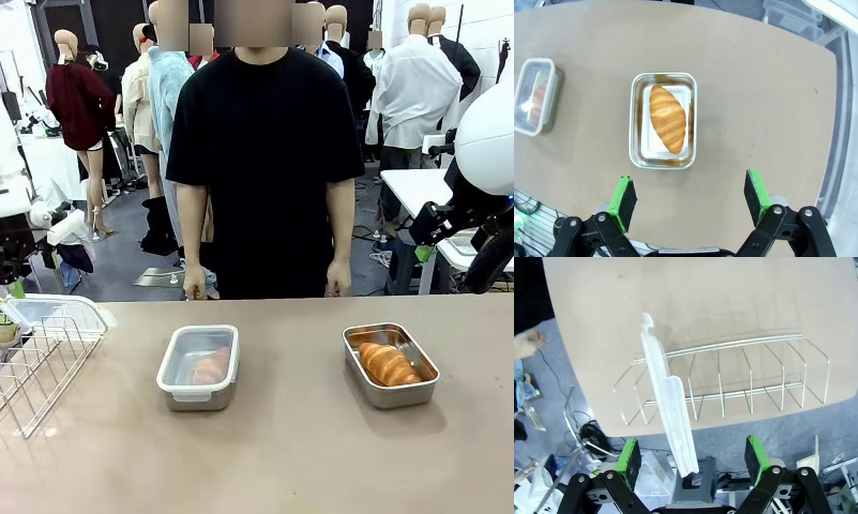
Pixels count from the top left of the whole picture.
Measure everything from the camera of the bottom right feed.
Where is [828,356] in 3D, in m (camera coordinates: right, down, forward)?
(0.262, -0.055, 0.288)

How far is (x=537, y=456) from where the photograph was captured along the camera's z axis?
2159 mm

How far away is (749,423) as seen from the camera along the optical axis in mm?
1388

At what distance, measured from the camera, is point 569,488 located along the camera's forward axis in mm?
78

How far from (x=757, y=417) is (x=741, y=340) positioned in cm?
15.4

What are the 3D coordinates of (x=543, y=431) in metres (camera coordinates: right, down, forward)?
(-1.734, 0.552, 1.856)

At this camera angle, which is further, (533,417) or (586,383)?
(533,417)

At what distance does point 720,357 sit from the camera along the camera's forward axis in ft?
1.050

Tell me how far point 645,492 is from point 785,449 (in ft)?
4.910

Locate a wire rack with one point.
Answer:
(729, 379)

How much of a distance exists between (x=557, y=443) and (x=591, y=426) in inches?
29.97

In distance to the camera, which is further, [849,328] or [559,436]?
[559,436]

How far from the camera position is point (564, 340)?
0.340 m

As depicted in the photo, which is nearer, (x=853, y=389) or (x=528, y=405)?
(x=853, y=389)

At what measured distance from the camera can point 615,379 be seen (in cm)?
36.5

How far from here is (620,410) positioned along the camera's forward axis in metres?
0.394

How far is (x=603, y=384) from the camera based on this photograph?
374 mm

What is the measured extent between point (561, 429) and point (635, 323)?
79.35 inches
